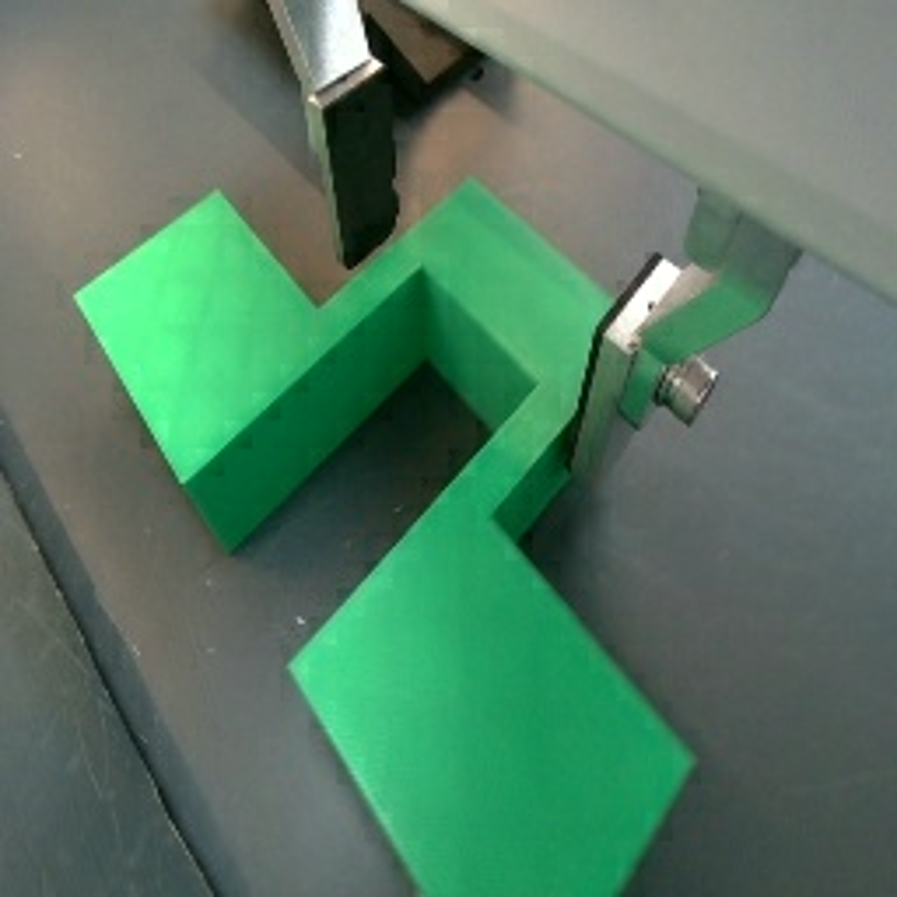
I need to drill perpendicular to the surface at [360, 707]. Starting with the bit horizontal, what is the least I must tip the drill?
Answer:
51 deg
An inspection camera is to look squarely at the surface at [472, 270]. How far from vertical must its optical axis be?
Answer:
6 deg
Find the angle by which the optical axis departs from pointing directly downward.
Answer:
32 deg
